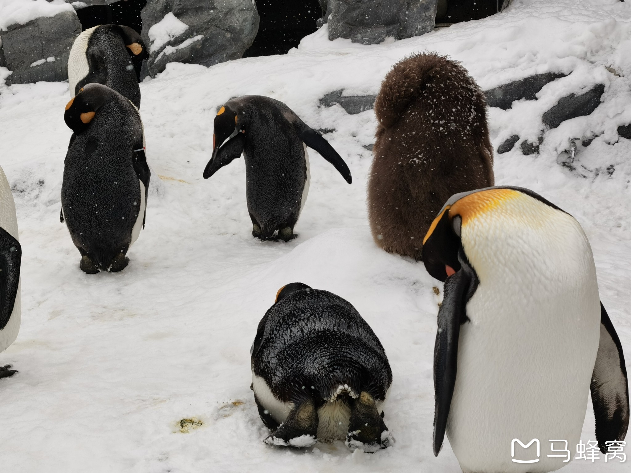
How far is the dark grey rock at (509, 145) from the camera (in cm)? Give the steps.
Edge pixels: (498, 153), (518, 135)
Physical size ≈ 20.5 cm
Apparent size = √((518 - 498)² + (153 - 135)²) = 27 px
Focal length ≈ 610 px
Distance from the camera = focal length · physical size / apparent size = 610 · 20.5 / 27 = 463.1 cm
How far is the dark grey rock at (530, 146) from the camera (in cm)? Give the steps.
Edge pixels: (520, 145), (543, 139)
Physical size ≈ 18.0 cm
Apparent size = √((543 - 520)² + (145 - 139)²) = 24 px
Distance from the camera = focal length · physical size / apparent size = 610 · 18.0 / 24 = 457.5 cm
